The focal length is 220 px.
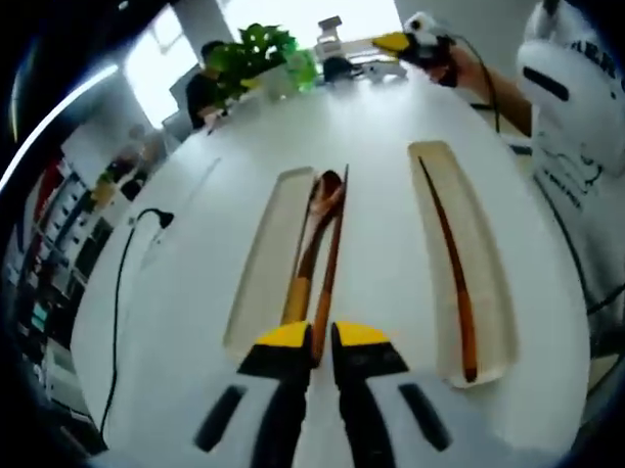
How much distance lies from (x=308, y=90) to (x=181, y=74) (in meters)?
2.937

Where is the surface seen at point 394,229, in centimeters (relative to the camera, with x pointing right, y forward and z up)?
(7.3, 18.2, 0.4)

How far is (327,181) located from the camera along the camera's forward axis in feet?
0.773

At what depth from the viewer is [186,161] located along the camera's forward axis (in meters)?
0.610

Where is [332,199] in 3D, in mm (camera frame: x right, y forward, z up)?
(21, 220, 36)

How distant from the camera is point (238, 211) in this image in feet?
0.940

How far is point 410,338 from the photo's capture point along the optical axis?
4.82 inches

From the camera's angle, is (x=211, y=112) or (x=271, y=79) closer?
(x=271, y=79)

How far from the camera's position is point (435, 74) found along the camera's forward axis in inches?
9.94

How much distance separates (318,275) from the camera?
0.181 metres

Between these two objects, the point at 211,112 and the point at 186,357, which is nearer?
the point at 186,357

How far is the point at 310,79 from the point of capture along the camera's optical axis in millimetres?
637

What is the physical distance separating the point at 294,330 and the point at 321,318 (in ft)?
0.192

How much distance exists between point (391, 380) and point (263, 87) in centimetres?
86.0

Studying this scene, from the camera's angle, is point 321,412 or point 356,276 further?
point 356,276

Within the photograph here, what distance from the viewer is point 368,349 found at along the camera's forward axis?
0.269 feet

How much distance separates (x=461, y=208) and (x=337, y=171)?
0.158 m

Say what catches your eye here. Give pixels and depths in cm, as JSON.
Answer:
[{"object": "spoon", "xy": [315, 227], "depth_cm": 20.9}, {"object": "wooden chopstick", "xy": [330, 261], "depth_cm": 18.6}]
